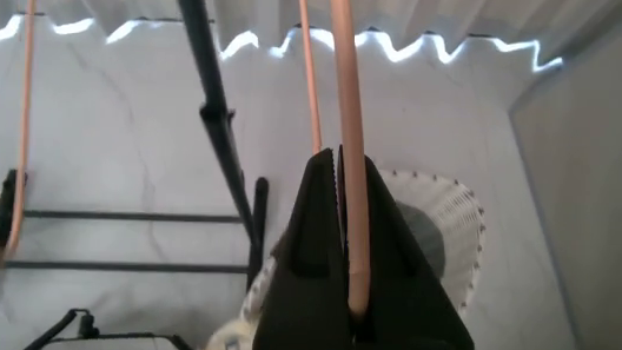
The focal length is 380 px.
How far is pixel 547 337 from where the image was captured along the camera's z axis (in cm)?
106.8

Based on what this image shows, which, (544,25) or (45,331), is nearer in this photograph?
(45,331)

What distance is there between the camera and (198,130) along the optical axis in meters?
1.207

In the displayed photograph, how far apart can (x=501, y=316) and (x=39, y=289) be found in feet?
4.171

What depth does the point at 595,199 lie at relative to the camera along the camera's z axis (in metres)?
1.026

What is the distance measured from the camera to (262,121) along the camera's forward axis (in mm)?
1235

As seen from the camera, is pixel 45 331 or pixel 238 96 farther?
pixel 238 96

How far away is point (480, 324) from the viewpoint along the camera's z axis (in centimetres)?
106.1

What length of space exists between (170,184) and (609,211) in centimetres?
120.9

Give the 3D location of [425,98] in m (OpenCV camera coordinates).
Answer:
(0.396, -0.266, 1.312)

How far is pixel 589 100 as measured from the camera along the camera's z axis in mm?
1058

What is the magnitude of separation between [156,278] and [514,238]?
1.058 meters

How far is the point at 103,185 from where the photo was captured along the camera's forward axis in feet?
3.670

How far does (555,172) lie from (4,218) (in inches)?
63.43

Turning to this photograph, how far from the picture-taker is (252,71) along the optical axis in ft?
4.235

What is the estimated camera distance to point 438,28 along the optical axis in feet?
4.354

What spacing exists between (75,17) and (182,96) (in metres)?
0.448

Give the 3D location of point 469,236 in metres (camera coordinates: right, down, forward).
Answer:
(0.299, 0.115, 0.721)

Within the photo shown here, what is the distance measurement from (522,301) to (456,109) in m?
0.636

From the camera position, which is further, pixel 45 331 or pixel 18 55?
pixel 18 55

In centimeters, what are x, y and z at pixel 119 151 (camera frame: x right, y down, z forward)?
(-59.2, -7.4, 116.0)
